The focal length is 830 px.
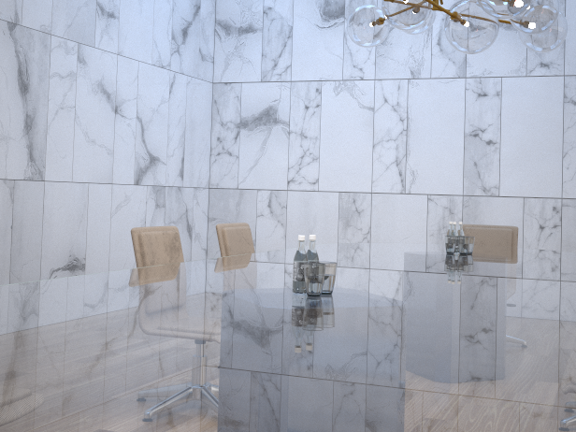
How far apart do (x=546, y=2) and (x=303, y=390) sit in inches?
137

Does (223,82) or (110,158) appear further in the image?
(223,82)

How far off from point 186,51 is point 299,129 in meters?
1.54

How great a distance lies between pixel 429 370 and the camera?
1.77 metres

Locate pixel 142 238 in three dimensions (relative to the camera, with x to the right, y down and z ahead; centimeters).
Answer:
(-78, 12, 450)

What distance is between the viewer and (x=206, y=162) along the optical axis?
9.74 metres

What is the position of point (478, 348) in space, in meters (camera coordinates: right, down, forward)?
(0.47, 0.32, 2.05)

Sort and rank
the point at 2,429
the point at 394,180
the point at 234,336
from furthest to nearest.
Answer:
the point at 394,180, the point at 234,336, the point at 2,429

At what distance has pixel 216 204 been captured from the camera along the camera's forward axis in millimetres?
9807

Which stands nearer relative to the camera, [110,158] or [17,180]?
[17,180]

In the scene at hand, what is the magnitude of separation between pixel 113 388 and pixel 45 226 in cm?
584

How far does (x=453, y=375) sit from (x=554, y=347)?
19.3 inches

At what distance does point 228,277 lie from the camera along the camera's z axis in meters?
3.60

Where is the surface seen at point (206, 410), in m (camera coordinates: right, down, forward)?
(-0.13, 0.32, 1.40)

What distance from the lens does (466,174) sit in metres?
8.70

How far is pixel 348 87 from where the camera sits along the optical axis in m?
9.18

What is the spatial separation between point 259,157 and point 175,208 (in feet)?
3.85

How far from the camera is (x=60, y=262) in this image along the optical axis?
732 cm

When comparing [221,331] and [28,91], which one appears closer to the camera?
[221,331]

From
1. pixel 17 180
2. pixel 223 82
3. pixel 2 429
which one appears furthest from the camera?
pixel 223 82

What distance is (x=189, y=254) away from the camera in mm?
9464

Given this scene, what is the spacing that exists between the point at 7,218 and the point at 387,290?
4299 millimetres

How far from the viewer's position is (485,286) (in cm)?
352
